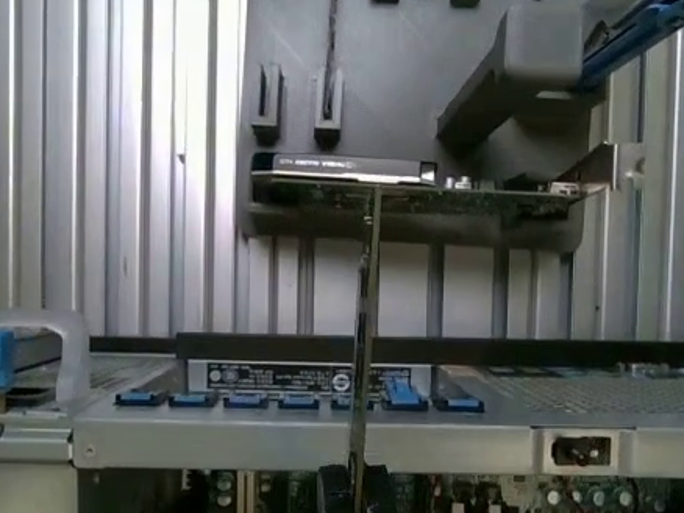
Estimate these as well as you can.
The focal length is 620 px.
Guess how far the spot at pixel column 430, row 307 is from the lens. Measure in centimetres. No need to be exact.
37 centimetres

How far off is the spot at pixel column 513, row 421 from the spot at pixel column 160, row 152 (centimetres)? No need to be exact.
26 centimetres

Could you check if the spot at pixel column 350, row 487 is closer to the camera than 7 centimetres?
no

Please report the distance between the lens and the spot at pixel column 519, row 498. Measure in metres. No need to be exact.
0.35 metres

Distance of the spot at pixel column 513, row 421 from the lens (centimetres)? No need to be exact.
21 centimetres

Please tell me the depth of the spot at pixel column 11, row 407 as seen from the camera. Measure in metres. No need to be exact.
0.21 metres

